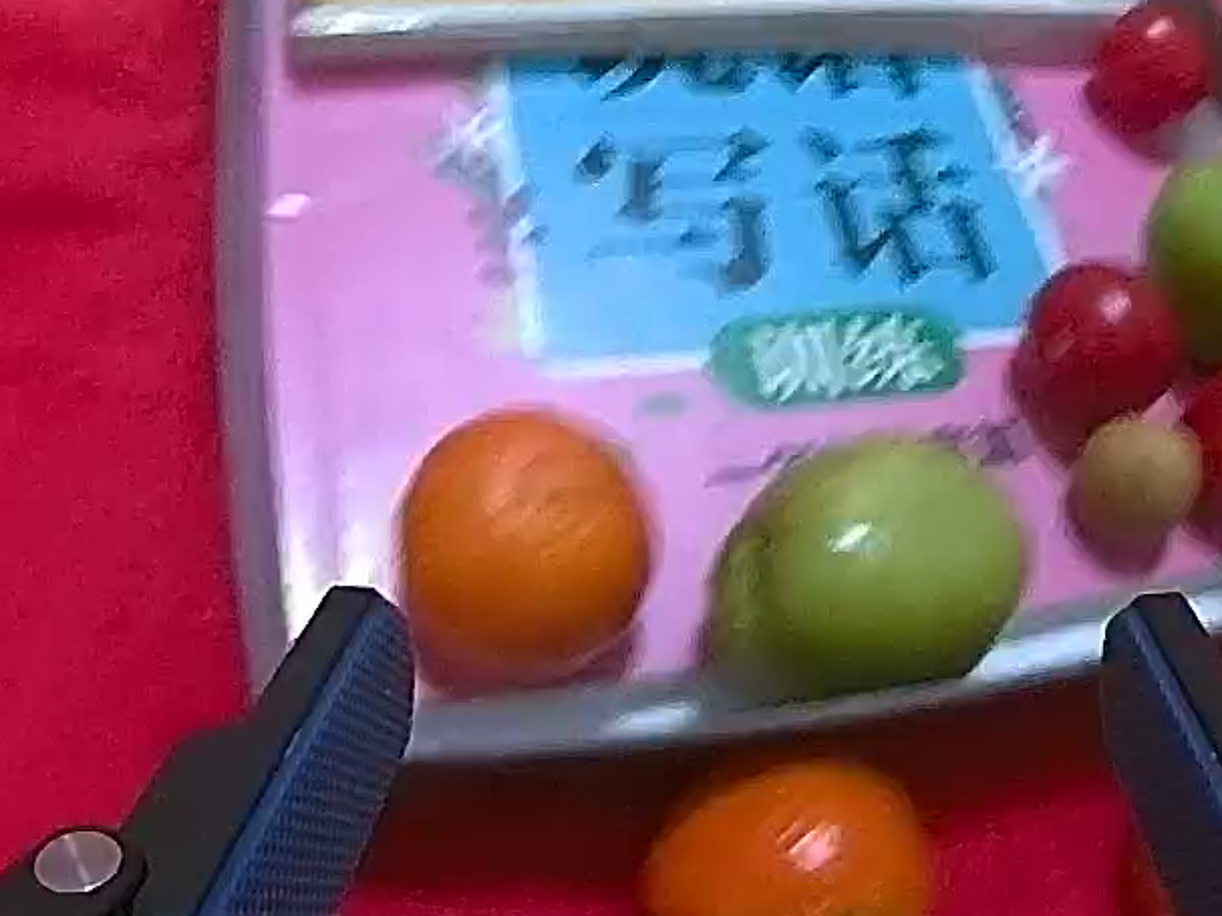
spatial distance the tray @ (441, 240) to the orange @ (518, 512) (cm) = 7.4
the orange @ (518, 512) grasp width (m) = 0.035
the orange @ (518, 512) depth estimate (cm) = 16.5
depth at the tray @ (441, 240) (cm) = 22.3
